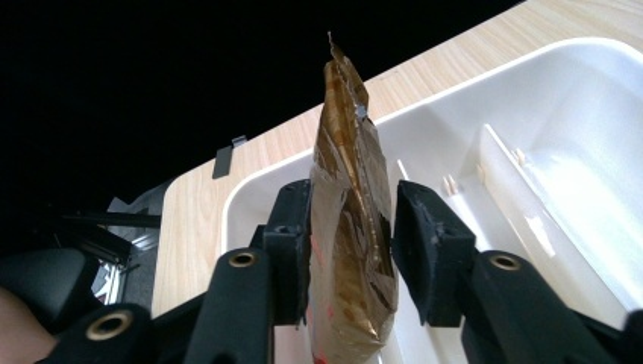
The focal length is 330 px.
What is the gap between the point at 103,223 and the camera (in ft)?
4.085

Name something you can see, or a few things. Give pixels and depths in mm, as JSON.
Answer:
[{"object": "inner divider", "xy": [504, 172], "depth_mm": 204}]

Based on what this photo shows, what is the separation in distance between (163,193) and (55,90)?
1.913 feet

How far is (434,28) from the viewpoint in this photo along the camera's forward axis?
108.6 centimetres

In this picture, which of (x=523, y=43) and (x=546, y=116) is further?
(x=523, y=43)

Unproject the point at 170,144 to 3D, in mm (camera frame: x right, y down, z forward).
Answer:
(-539, -132, 1179)

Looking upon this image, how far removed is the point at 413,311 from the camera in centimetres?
22.0

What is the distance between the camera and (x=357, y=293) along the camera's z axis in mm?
97

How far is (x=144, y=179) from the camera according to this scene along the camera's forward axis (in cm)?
128.1

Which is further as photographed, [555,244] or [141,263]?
[141,263]

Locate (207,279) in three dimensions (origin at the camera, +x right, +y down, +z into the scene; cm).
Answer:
(-10.6, 9.1, 30.7)

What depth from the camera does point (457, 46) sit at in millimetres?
348

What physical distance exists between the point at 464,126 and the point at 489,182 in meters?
0.049

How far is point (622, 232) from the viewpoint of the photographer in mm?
194

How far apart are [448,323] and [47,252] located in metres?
0.435

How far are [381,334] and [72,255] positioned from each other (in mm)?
376

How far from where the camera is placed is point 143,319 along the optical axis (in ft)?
0.182

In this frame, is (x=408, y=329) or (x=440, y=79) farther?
(x=440, y=79)
